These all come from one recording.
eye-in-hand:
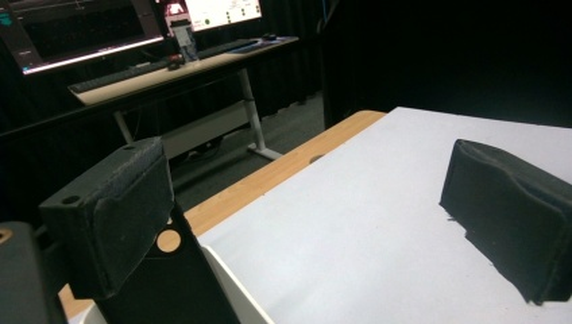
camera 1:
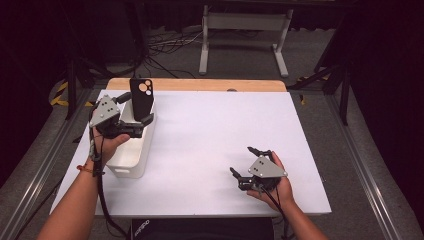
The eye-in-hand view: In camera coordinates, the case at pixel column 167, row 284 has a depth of 0.23 meters.
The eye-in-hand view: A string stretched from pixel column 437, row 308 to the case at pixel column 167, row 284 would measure 0.23 meters.
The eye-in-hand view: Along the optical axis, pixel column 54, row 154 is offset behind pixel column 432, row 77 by 0.38 meters.
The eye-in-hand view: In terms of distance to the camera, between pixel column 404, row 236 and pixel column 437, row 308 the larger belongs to pixel column 404, row 236.
